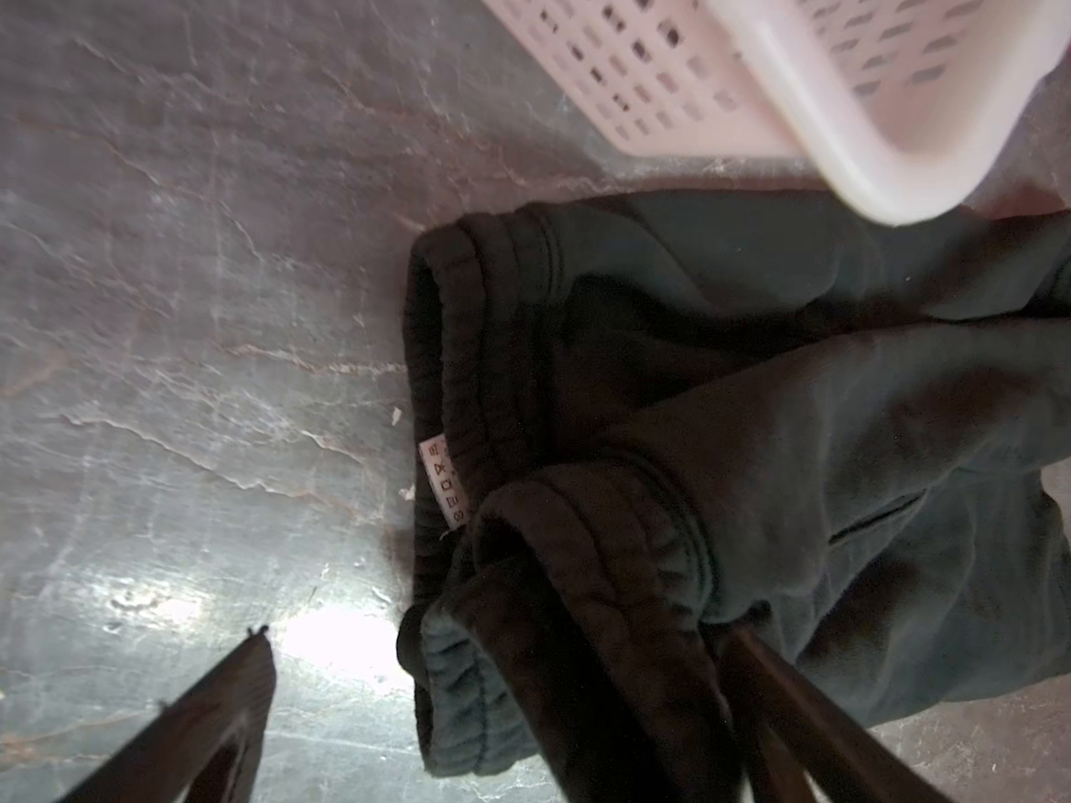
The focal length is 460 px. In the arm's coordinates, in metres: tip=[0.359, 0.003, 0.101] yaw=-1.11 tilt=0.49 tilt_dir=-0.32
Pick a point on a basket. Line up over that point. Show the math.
Basket: pixel (839, 99)
Spot straight below the gripper: (411, 508)
Offset right in the picture ≈ 0.064 m
Offset up in the picture ≈ 0.104 m
Picture right, in the arm's axes = (cos(yaw), sin(yaw)) = (cos(-1.11), sin(-1.11)) = (0.445, -0.896)
Picture up, in the arm's axes = (-sin(yaw), cos(yaw)) = (0.896, 0.445)
Move = offset right * picture right + offset up * picture up = 0.064 * (0.445, -0.896) + 0.104 * (0.896, 0.445) = (0.122, -0.011) m
Goal = tip + move = (0.359, 0.003) + (0.122, -0.011) = (0.481, -0.008) m
Distance to move = sqrt(0.122^2 + (-0.011)^2) = 0.122 m
Lined up to begin with (within 0.02 m)? 0.122 >= 0.02, so no
